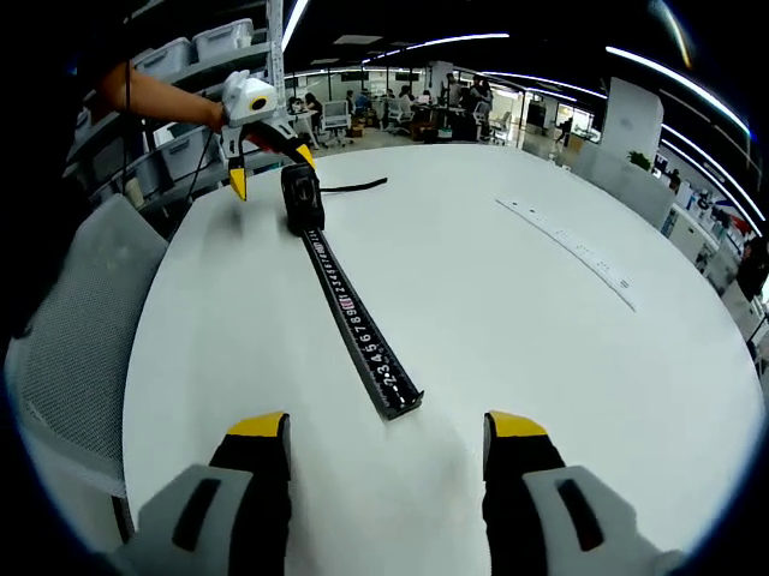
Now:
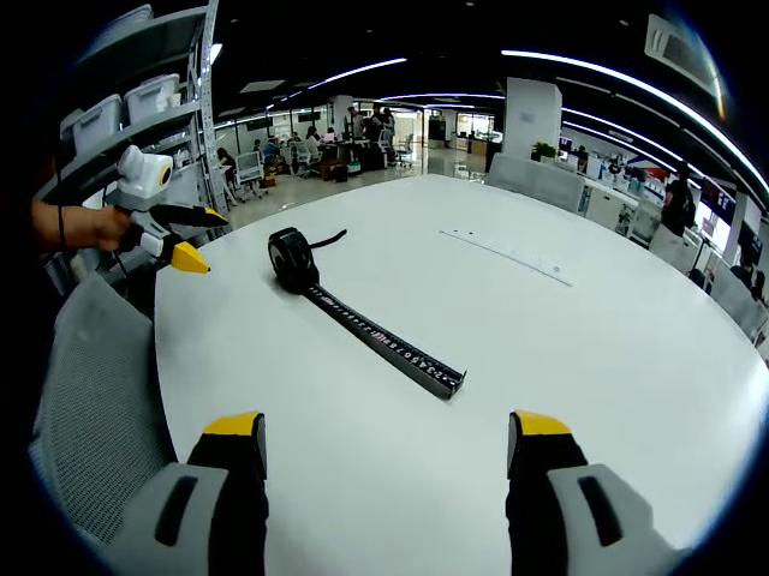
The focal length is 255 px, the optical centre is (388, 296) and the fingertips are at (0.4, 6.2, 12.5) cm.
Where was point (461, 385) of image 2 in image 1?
[413, 409]
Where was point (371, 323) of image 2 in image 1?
[348, 284]
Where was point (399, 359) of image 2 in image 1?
[353, 340]
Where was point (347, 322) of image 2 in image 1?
[324, 276]
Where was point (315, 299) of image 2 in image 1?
[308, 243]
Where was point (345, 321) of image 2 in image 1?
[323, 274]
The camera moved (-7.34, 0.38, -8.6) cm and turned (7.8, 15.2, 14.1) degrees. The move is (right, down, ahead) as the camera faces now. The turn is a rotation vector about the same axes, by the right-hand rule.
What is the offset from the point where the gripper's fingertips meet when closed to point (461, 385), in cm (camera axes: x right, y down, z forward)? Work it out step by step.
Same point in image 1: (413, 409)
Lens distortion: small
Without the rotation = (413, 409) rotated by (-7.8, -15.2, -14.1) degrees = (378, 451)
Parallax in x = 378 - 461 = -83 px
Pixels from centre = 378 - 388 = -10 px
Depth = (focal length * move right - pixels from centre * move ahead) / parallax = (255 * (-7.34) - (-10) * (-8.6)) / (-83) = (-1871.7 - 86) / (-83) = -1957.7 / (-83) = 23.6 cm
Right of the camera ~ 7.3 cm
Down from the camera ~ 8.8 cm
Offset = (right, down, depth) - fingertips = (7.3, 8.8, 23.6) - (0.4, 6.2, 12.5) = (6.9, 2.6, 11.1) cm
Between the fingers? no
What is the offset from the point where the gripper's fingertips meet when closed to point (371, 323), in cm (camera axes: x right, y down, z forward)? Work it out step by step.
Same point in image 1: (348, 284)
Lens distortion: small
Without the rotation = (348, 284) rotated by (-7.8, -15.2, -14.1) degrees = (277, 339)
Parallax in x = 277 - 371 = -94 px
Pixels from centre = 277 - 388 = -111 px
Depth = (focal length * move right - pixels from centre * move ahead) / parallax = (255 * (-7.34) - (-111) * (-8.6)) / (-94) = (-1871.7 - 954.6) / (-94) = -2826.3 / (-94) = 30.1 cm
Right of the camera = (x - centre x) * depth / focal length = (371 - 388) * 30.1 / 255 = -2.0 cm
Down from the camera = (y - centre y) * depth / focal length = (323 - 296) * 30.1 / 255 = 3.2 cm
Offset = (right, down, depth) - fingertips = (-2.0, 3.2, 30.1) - (0.4, 6.2, 12.5) = (-2.4, -3.0, 17.6) cm
Between the fingers? no
